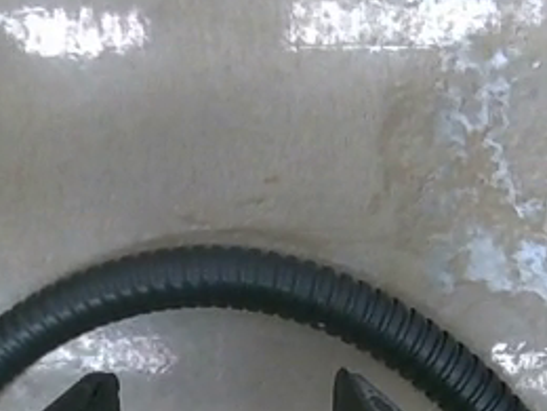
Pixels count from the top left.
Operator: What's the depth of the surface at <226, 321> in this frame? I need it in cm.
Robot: 18.8 centimeters
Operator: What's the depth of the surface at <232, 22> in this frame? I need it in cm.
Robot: 18.1 centimeters
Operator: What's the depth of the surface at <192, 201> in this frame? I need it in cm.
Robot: 18.6 centimeters
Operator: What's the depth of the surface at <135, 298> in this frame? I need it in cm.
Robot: 18.1 centimeters
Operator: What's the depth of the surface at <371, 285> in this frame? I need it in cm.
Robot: 18.3 centimeters
